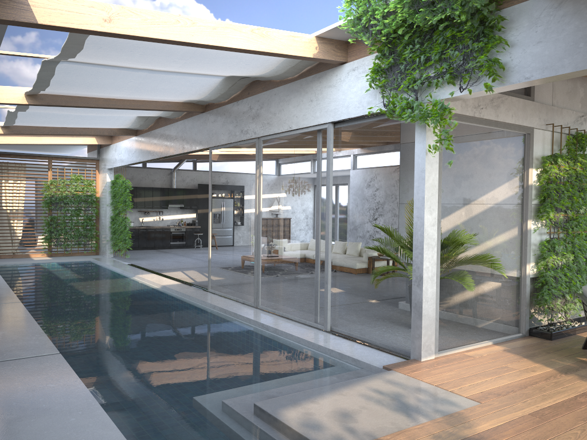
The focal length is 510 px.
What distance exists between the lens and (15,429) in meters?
3.61

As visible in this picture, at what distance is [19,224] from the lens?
51.6ft

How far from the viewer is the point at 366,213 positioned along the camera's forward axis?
20.2 ft

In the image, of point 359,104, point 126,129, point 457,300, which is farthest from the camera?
point 126,129

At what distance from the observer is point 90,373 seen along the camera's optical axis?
16.6ft

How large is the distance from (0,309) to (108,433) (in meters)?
5.21

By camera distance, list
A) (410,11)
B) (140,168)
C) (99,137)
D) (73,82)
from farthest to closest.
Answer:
(140,168)
(99,137)
(73,82)
(410,11)

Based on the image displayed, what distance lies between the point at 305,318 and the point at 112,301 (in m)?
3.77

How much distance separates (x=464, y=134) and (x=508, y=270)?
183 centimetres

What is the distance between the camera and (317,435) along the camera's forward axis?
3584mm

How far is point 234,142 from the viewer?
8.77 m

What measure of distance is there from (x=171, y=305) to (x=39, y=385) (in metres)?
4.14

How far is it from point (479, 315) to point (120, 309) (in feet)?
17.9

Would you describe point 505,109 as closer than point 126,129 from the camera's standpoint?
Yes

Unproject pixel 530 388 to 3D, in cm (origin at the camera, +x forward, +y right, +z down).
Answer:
(458, 214, 152)

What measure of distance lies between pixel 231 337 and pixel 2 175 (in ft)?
38.5

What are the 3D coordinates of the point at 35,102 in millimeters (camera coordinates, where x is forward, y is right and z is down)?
(8148, -4130, -1888)

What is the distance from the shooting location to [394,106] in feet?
18.1

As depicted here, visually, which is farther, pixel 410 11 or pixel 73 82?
pixel 73 82

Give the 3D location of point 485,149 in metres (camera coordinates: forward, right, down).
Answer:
(5.95, 2.25, -0.83)

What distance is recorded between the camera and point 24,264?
13980 millimetres

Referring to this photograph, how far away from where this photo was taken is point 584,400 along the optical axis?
429 centimetres

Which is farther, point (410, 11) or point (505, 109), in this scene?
point (505, 109)
